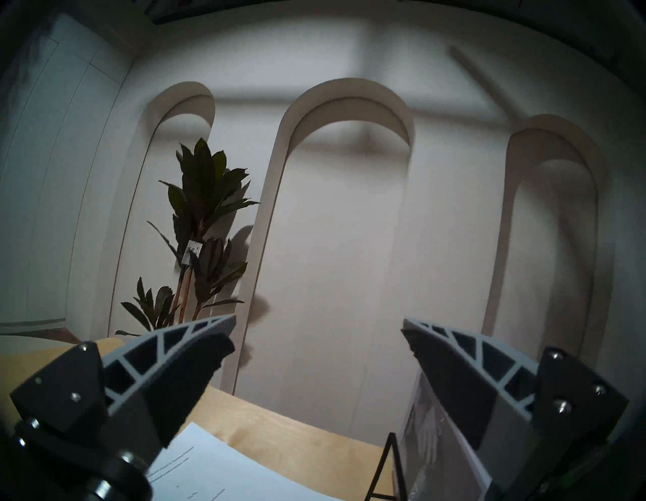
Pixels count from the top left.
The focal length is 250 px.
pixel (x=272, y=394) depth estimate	1.5 meters
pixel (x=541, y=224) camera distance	1.3 meters
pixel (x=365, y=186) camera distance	1.5 meters
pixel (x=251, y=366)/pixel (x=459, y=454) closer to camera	pixel (x=459, y=454)
